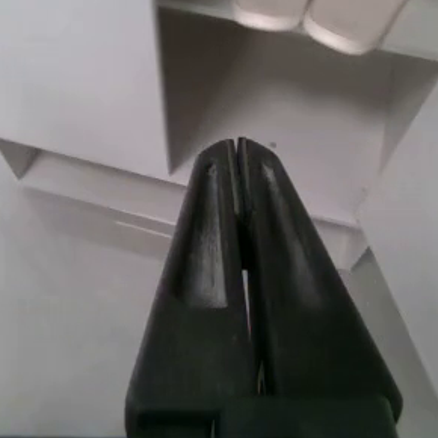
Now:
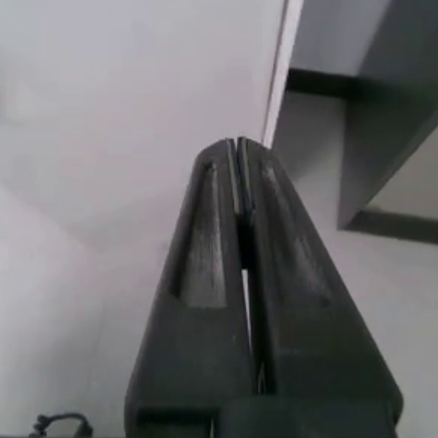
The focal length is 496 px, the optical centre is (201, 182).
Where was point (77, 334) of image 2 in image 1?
[104, 395]
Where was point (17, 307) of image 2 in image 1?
[28, 350]
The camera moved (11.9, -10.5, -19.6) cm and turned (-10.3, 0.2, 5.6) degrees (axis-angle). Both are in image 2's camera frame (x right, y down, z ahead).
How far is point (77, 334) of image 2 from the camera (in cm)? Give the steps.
Match in image 1: (104, 395)
Lens distortion: small
Without the rotation = (104, 395) rotated by (10.3, -0.2, -5.6) degrees = (124, 304)
Shift in x = 124 - 77 = 47 px
Pixels from centre = 124 - 201 = -77 px
Depth = (focal length * move right - pixels from centre * move ahead) / shift = (496 * 11.9 - (-77) * (-19.6)) / 47 = (5902.4 - 1509.2) / 47 = 4393.2 / 47 = 93.5 cm
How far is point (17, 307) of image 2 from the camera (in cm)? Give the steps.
Match in image 1: (28, 350)
Lens distortion: small
Without the rotation = (28, 350) rotated by (10.3, -0.2, -5.6) degrees = (46, 271)
Shift in y = 271 - 307 = -36 px
Pixels from centre = 271 - 182 = 89 px
Depth = (focal length * move down - pixels from centre * move ahead) / shift = (496 * (-10.5) - 89 * (-19.6)) / (-36) = (-5208 - (-1744.4)) / (-36) = -3463.6 / (-36) = 96.2 cm
